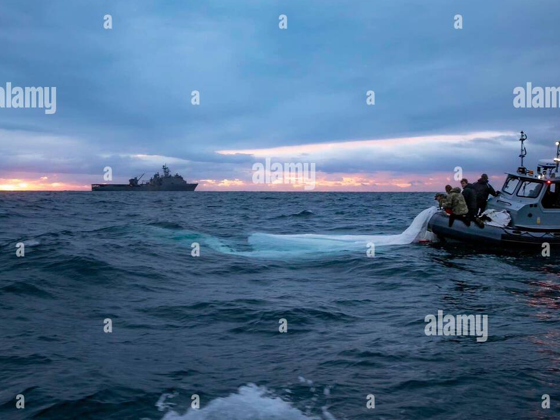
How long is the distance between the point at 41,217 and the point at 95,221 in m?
7.64

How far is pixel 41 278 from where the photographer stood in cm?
1435

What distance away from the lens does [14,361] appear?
8.23 metres

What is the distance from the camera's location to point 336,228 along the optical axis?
32.7 m

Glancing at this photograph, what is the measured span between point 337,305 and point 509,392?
18.7 feet

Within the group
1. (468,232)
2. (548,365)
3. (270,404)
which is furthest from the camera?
(468,232)

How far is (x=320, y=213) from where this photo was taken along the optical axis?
2006 inches

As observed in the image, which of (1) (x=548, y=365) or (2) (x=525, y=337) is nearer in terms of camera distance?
(1) (x=548, y=365)

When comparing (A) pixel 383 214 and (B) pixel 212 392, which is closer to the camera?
(B) pixel 212 392

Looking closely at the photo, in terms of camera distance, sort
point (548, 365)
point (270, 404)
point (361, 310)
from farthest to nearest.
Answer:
point (361, 310)
point (548, 365)
point (270, 404)

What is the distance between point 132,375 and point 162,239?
17585mm

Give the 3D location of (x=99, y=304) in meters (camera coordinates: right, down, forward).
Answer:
(-4.69, 2.46, 12.36)

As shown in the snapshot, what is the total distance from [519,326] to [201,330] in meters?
7.01

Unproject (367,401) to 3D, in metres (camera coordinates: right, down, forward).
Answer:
(1.25, 2.74, 6.81)

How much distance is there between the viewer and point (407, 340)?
9.53 metres

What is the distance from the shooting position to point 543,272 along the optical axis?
55.5 feet

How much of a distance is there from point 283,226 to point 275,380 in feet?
86.3

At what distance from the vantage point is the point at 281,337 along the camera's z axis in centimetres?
977

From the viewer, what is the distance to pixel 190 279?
1560 centimetres

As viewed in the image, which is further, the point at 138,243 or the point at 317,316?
the point at 138,243

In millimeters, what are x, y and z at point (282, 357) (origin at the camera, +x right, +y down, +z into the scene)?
(43, 2669, 8617)

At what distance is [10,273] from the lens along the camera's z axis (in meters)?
14.8

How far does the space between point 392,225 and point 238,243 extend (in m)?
15.9
